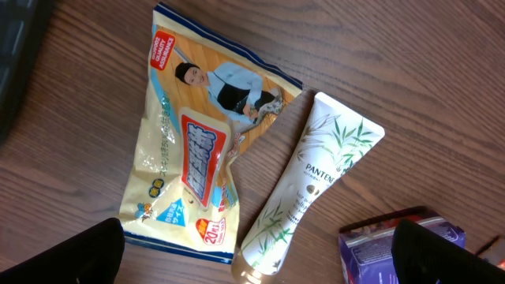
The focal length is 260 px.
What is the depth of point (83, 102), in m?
0.245
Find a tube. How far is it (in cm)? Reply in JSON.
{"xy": [341, 135], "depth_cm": 24.0}
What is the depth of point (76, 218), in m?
0.279
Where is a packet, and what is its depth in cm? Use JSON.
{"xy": [219, 94], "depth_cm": 20.1}
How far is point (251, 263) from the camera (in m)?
0.258
